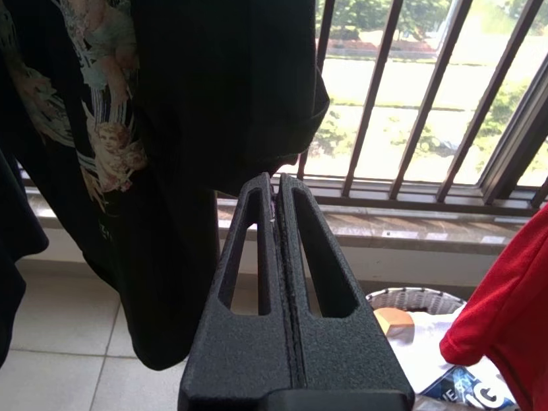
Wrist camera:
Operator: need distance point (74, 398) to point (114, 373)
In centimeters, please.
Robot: Straight line: 11.5 centimeters.
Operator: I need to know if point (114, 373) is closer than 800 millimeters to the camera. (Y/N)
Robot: N.
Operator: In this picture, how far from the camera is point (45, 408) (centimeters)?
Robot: Roughly 106.0 centimeters from the viewpoint.
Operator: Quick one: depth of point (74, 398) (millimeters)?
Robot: Estimated at 1086 millimeters.
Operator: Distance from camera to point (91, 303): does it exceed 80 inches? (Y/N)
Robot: N.
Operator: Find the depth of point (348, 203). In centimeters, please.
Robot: Roughly 121.1 centimeters from the viewpoint.
